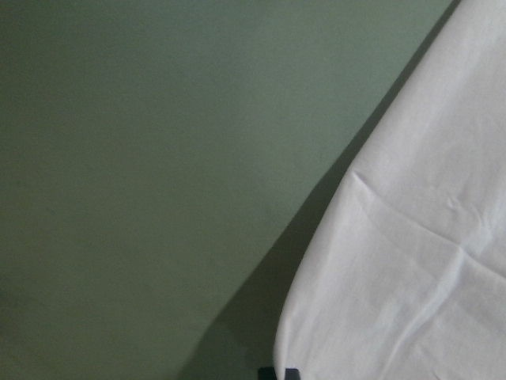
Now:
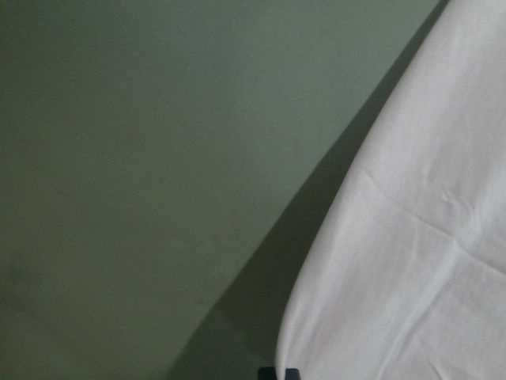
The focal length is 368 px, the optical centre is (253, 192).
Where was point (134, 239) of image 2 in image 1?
[76, 307]
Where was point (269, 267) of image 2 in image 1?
[228, 343]
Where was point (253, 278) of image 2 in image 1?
[209, 354]
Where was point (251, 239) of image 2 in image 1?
[209, 310]
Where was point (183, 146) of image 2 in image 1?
[136, 204]
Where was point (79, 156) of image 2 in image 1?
[19, 212]
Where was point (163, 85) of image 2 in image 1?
[117, 135]
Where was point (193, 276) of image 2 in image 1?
[141, 351]
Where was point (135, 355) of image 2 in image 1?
out of view
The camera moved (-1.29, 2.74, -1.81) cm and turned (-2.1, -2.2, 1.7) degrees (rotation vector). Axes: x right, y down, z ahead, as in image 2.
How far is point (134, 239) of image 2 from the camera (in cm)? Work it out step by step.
Match in image 1: (76, 307)
Lens distortion: small
With the camera's turn undone = (76, 307) rotated by (2.1, 2.2, -1.7) degrees = (98, 295)
Parallax in y = 295 - 239 = 56 px
Pixels from centre = 295 - 192 = 103 px
Depth = (focal length * move down - pixels from centre * move ahead) / parallax = (368 * 2.74 - 103 * (-1.81)) / 56 = (1008.32 - (-186.43)) / 56 = 1194.75 / 56 = 21.3 cm
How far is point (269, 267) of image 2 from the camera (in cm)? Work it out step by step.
Match in image 1: (228, 343)
Lens distortion: small
With the camera's turn undone = (228, 343) rotated by (2.1, 2.2, -1.7) degrees = (247, 328)
Parallax in y = 328 - 267 = 61 px
Pixels from centre = 328 - 192 = 136 px
Depth = (focal length * move down - pixels from centre * move ahead) / parallax = (368 * 2.74 - 136 * (-1.81)) / 61 = (1008.32 - (-246.16)) / 61 = 1254.48 / 61 = 20.6 cm
